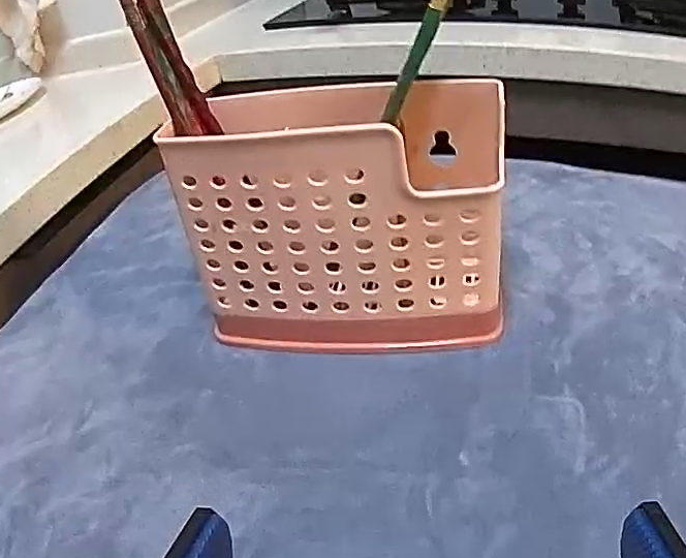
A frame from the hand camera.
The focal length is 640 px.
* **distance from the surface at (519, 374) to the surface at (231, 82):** 24.7 inches
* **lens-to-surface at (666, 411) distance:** 12.4 inches
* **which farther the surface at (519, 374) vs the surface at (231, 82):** The surface at (231, 82)
